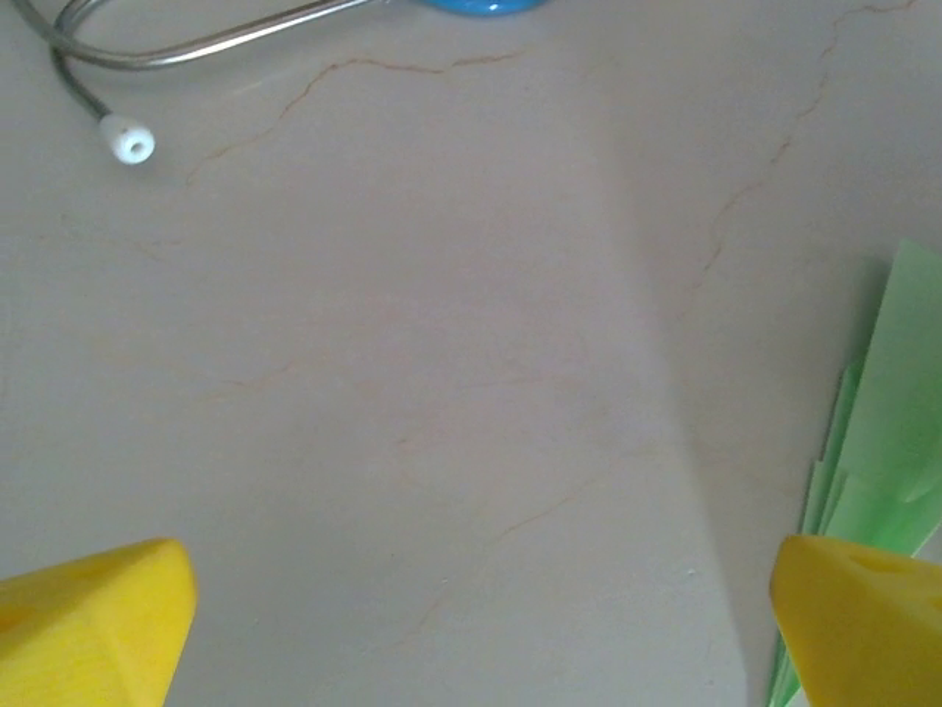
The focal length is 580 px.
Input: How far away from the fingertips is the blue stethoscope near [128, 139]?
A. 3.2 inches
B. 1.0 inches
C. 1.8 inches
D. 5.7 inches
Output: D
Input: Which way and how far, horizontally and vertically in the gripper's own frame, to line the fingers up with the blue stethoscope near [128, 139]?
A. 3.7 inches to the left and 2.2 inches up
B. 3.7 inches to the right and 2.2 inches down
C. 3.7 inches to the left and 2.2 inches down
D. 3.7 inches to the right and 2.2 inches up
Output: A
